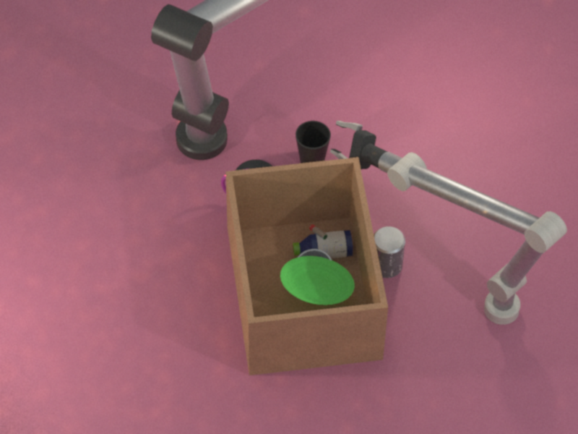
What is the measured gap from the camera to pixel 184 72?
4337 mm

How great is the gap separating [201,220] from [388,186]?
1.471ft

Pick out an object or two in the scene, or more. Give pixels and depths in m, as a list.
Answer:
- bottle (329, 246): 4.422 m
- battery (318, 231): 4.428 m

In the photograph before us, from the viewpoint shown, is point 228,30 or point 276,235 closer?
point 276,235

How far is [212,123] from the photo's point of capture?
451.8cm

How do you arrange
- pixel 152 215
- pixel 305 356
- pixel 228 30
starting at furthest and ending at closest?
pixel 228 30 > pixel 152 215 > pixel 305 356

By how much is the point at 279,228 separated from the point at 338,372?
0.406 meters

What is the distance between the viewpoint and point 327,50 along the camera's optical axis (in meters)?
4.823

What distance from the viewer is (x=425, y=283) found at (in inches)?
174.61

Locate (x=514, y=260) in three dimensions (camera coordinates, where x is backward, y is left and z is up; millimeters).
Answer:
(-4178, -484, -94)

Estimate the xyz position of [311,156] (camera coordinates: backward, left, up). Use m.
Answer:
(-4.558, -0.052, 0.142)

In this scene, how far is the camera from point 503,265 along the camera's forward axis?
4465mm

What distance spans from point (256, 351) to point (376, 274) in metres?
0.310

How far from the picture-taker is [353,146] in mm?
4409

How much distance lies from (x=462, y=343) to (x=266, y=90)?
2.757 ft

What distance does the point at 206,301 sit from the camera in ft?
14.442

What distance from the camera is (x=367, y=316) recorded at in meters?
4.158

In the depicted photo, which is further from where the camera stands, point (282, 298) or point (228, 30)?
point (228, 30)
